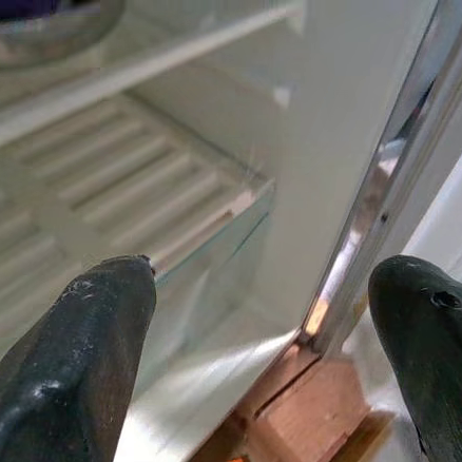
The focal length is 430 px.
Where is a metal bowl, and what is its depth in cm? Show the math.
Location: (8, 44)
Edges: (9, 21), (16, 67)
Apparent span = √((16 − 9)² + (67 − 21)²) = 47 px
Real span ≈ 2.0 cm
Depth = focal length × real span ÷ apparent span = 430 × 2.0 ÷ 47 = 18.3 cm
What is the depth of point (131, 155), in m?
0.40
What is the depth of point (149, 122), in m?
0.44
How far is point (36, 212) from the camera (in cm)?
35.0
